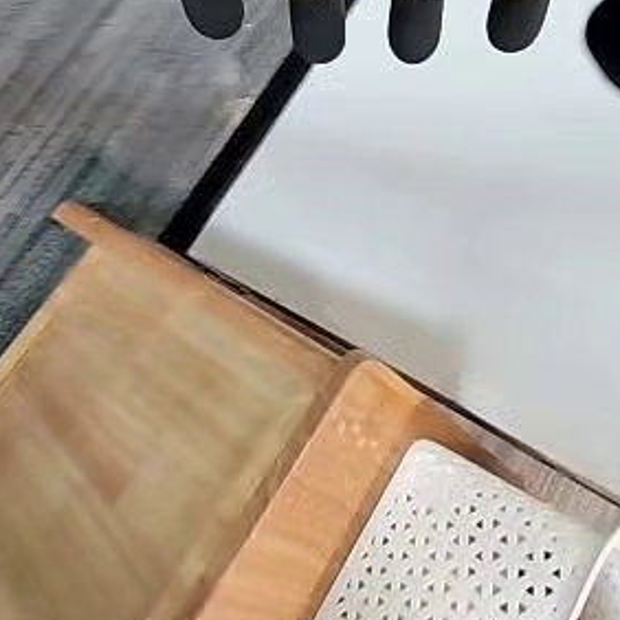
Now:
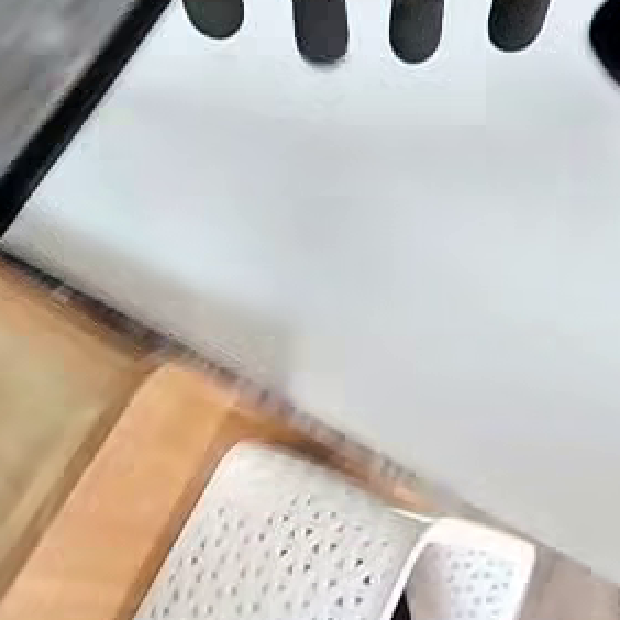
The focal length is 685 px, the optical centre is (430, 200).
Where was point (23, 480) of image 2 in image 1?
[247, 449]
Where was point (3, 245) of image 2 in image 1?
[193, 257]
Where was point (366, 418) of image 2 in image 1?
[527, 424]
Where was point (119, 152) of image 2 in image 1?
[288, 177]
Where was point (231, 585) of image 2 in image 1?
[422, 566]
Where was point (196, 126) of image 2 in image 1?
[357, 152]
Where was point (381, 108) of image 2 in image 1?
[530, 132]
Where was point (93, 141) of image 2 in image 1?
[265, 167]
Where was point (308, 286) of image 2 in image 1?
[467, 298]
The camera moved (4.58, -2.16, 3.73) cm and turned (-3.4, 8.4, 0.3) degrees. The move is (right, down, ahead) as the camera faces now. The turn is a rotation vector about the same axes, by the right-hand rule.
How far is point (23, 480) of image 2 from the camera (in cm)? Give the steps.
Same point in image 1: (247, 449)
Lens distortion: small
Corrected for the turn = (247, 449) rotated by (3.4, -8.4, -0.3) degrees = (140, 417)
Disparity in x = 140 - 23 = 117 px
Pixels from centre = 140 - 430 = -290 px
Depth = (focal length * move right - pixels from centre * move ahead) / disparity = (685 * 4.58 - (-290) * 3.73) / 117 = (3137.3 - (-1081.7)) / 117 = 4219 / 117 = 36.1 cm
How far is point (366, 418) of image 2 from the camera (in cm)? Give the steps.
Same point in image 1: (527, 424)
Lens distortion: small
Corrected for the turn = (527, 424) rotated by (3.4, -8.4, -0.3) degrees = (426, 378)
Disparity in x = 426 - 366 = 60 px
Pixels from centre = 426 - 430 = -4 px
Depth = (focal length * move right - pixels from centre * move ahead) / disparity = (685 * 4.58 - (-4) * 3.73) / 60 = (3137.3 - (-14.92)) / 60 = 3152.22 / 60 = 52.5 cm
